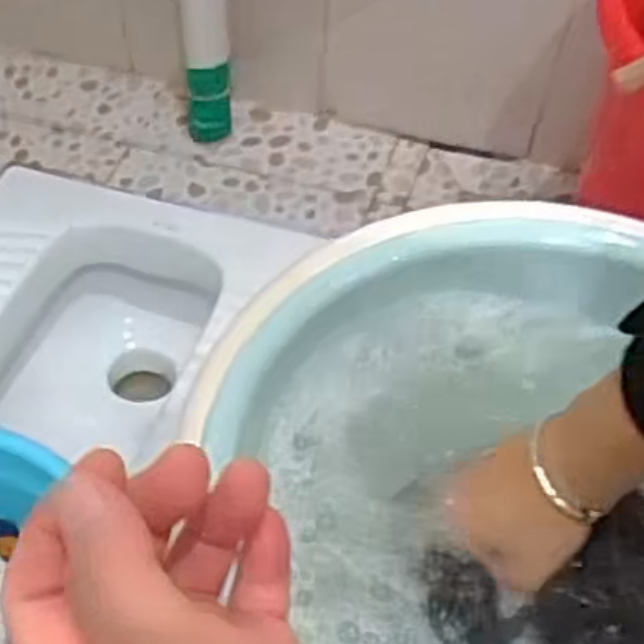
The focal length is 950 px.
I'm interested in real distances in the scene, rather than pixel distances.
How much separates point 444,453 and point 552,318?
0.389 feet

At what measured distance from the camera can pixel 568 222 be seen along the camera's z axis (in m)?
0.588

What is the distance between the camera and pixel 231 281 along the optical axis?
3.363ft

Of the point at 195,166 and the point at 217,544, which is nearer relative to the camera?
the point at 217,544

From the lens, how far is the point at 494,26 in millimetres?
1111

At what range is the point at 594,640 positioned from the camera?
1.599 feet

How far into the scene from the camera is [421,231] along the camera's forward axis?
58.1cm

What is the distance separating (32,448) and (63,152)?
0.489 metres

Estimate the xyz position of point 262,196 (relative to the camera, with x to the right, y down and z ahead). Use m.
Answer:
(-0.071, -0.140, 1.102)

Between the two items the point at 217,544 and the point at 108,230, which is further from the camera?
the point at 108,230

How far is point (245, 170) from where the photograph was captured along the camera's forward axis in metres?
1.136

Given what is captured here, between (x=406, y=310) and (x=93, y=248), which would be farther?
(x=93, y=248)

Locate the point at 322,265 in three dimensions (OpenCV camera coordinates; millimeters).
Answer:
(-1, -32, 564)

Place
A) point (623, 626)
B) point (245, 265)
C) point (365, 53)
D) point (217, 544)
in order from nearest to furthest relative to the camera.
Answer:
1. point (217, 544)
2. point (623, 626)
3. point (245, 265)
4. point (365, 53)

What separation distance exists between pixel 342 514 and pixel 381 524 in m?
0.022

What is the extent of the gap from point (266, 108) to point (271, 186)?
14.3 centimetres

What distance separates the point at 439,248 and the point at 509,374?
85 mm

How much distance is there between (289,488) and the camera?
1.686 feet

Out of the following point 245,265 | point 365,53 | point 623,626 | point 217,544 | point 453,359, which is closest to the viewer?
point 217,544

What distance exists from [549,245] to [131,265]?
615mm

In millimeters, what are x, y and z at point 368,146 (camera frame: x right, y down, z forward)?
(50, -201, 1155)

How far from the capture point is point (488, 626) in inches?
19.13

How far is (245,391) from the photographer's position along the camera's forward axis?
53.4cm
